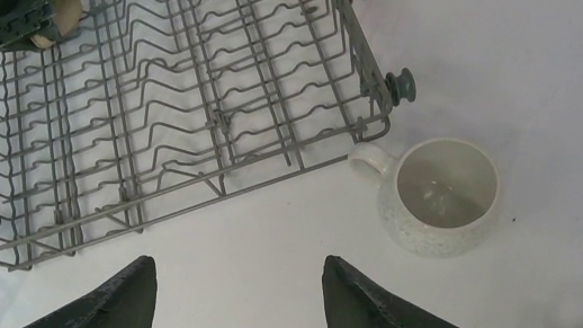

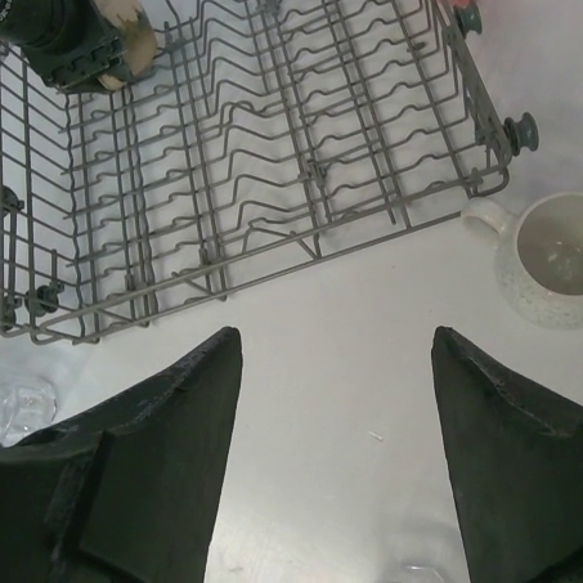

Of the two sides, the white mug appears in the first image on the right.
